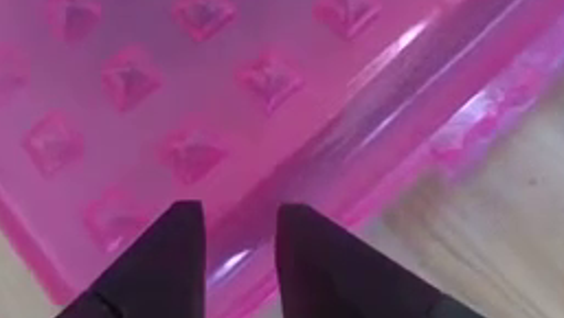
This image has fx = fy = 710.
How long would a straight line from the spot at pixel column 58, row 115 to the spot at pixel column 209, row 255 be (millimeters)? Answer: 34
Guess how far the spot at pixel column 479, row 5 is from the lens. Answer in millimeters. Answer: 116
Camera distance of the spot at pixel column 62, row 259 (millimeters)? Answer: 112
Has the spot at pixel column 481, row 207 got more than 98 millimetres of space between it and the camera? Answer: yes
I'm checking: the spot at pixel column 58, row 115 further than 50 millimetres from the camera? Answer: yes
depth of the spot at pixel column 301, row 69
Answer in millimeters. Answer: 115
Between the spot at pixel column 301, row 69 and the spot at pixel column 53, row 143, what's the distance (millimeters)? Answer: 42
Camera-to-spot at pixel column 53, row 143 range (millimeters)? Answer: 115
